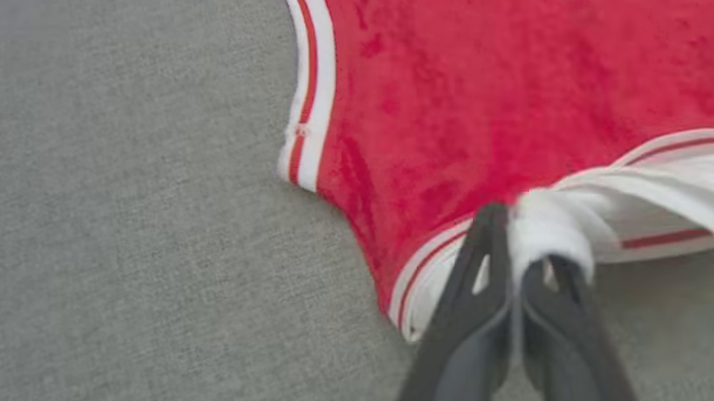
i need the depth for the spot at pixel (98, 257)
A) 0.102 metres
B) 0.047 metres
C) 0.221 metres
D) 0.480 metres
C) 0.221 metres
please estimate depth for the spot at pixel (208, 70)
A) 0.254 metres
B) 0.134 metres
A) 0.254 metres
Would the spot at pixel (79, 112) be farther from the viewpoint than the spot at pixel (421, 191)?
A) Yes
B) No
A) Yes
